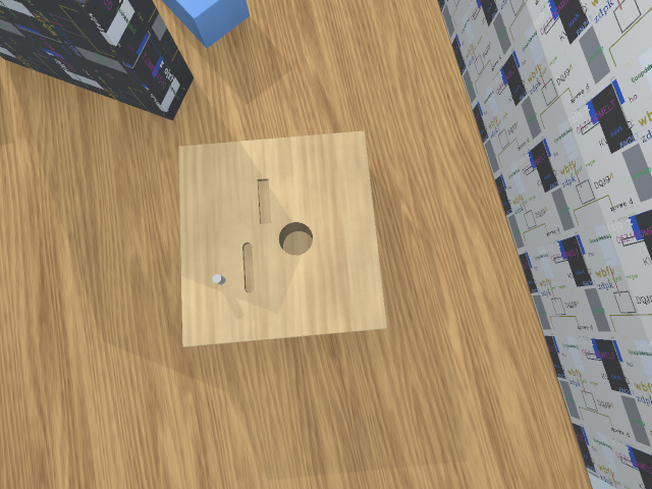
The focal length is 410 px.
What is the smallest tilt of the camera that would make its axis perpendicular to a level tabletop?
11 degrees

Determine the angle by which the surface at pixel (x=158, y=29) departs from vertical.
0 degrees

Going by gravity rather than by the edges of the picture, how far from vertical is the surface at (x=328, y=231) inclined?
90 degrees

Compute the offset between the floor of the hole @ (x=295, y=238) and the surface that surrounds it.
3 cm

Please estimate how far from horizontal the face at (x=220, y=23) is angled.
90 degrees

